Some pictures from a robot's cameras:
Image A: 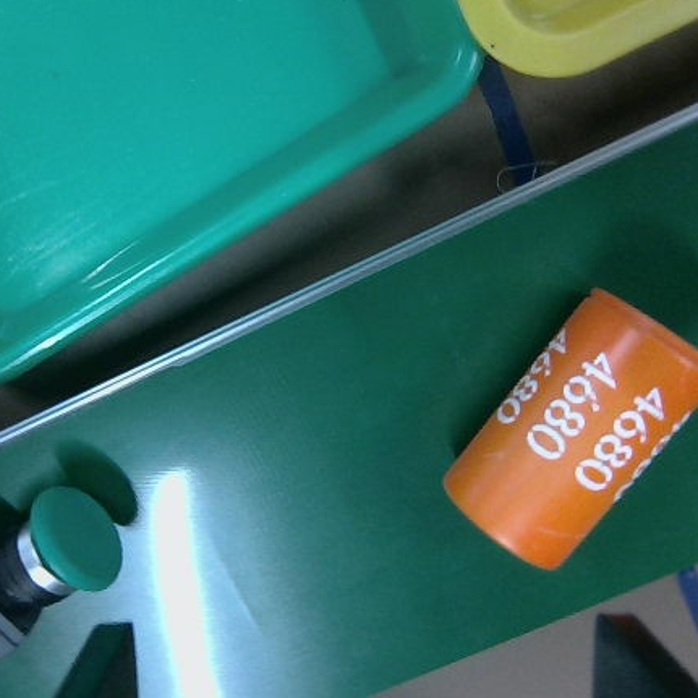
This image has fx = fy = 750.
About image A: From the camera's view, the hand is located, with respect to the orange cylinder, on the left.
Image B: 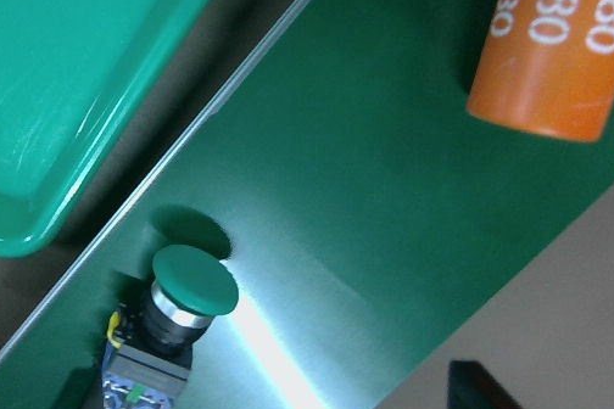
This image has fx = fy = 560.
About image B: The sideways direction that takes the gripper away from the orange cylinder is left.
